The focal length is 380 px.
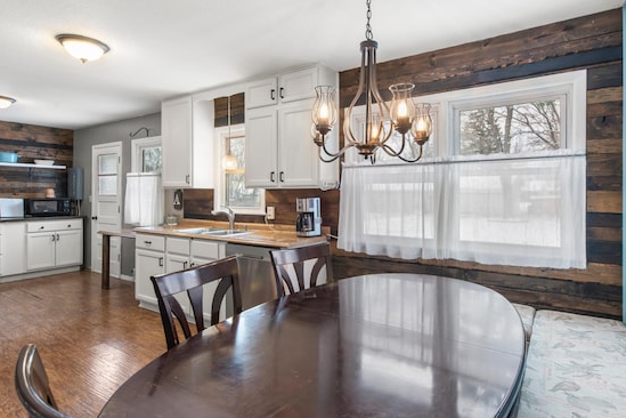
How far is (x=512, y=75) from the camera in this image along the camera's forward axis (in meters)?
2.54

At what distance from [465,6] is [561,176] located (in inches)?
46.6

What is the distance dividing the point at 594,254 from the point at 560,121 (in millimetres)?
856

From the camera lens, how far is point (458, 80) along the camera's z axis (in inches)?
109

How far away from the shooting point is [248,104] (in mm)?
3660

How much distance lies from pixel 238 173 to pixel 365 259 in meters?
1.90

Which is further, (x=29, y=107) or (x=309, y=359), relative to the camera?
(x=29, y=107)

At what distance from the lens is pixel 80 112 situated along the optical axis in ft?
17.2

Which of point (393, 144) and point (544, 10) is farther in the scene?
point (393, 144)

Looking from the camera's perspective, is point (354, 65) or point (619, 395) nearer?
point (619, 395)

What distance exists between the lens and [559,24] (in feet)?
7.85

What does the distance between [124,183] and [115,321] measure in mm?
2621

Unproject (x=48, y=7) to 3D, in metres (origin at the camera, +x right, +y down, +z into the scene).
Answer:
(-1.60, -1.22, 2.38)

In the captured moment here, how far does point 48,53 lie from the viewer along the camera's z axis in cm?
312

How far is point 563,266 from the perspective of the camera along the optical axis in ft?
7.54

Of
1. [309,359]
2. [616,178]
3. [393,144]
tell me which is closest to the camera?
[309,359]

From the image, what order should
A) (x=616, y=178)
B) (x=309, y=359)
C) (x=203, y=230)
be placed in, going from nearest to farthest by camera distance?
(x=309, y=359), (x=616, y=178), (x=203, y=230)

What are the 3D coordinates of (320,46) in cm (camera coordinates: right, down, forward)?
(6, -122, 287)

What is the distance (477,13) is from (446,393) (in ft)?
7.51

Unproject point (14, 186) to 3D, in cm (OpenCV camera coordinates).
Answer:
(-451, -34, 595)

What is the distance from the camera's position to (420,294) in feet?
6.15

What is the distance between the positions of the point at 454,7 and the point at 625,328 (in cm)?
208

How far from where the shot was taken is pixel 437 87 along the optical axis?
9.43 ft
